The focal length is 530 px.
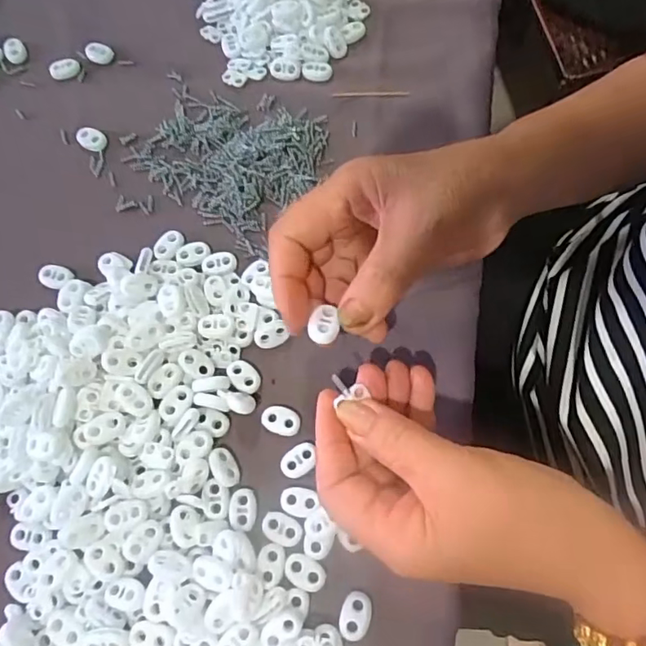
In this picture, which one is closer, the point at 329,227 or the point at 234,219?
the point at 329,227

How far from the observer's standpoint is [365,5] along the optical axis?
40.6cm

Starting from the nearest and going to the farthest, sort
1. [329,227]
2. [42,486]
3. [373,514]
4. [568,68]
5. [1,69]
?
[373,514], [329,227], [42,486], [1,69], [568,68]

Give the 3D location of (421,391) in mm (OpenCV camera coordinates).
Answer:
(49, 35, 265)

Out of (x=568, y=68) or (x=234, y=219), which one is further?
(x=568, y=68)

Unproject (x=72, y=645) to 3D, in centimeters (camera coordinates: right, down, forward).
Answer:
(-12.5, 16.1, 26.3)

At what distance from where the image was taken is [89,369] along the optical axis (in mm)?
302

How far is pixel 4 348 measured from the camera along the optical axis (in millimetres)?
313

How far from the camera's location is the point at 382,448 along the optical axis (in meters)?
0.236

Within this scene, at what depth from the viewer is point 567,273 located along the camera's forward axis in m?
0.372

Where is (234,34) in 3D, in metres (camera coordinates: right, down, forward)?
(-0.067, -0.217, 0.397)

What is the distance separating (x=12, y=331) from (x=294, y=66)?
0.264 m

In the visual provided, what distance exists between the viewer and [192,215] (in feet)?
1.166

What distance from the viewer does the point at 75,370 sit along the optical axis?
29.6 cm

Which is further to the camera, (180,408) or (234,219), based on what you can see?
(234,219)

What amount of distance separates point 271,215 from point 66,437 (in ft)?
0.598

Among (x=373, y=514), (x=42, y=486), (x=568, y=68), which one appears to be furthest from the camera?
(x=568, y=68)

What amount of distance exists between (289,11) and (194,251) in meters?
0.199

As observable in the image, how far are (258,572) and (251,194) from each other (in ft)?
0.751

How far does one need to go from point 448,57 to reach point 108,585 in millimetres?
412

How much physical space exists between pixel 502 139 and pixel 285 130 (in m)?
0.156

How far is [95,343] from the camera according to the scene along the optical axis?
0.299 m

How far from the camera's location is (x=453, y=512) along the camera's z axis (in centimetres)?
21.0
